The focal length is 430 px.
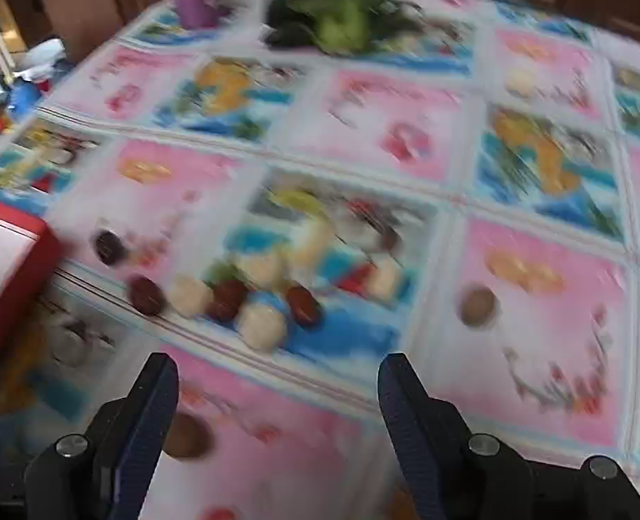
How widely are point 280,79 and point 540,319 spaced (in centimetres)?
30.7

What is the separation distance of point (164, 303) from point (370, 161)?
0.176m

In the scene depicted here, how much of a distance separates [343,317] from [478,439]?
162 mm

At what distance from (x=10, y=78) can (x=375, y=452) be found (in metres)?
2.389

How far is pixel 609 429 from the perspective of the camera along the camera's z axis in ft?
0.618

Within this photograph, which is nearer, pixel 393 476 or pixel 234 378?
pixel 393 476

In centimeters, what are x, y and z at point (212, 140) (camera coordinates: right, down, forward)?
(-8.7, -9.8, 33.7)

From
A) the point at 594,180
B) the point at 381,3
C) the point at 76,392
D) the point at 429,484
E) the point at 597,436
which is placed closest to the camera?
the point at 429,484

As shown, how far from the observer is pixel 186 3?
0.451 metres

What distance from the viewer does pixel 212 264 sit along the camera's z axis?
0.266m

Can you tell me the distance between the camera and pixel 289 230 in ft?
0.912

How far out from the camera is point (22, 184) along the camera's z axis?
0.322m

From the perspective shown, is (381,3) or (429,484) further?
(381,3)

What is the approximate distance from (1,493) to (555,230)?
0.313 metres

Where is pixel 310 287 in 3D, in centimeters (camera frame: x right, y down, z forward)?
(-0.6, 1.6, 25.3)

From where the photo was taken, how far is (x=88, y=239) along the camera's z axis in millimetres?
284

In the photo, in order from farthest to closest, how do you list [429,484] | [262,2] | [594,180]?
[262,2], [594,180], [429,484]

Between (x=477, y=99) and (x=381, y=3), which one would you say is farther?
(x=381, y=3)

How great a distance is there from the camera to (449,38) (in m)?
0.417

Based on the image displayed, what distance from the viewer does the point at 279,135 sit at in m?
0.334

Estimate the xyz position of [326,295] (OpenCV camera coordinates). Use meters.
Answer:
(0.004, 0.021, 0.249)

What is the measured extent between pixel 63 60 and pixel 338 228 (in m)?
1.676

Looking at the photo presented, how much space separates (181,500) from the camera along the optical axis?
18.2cm
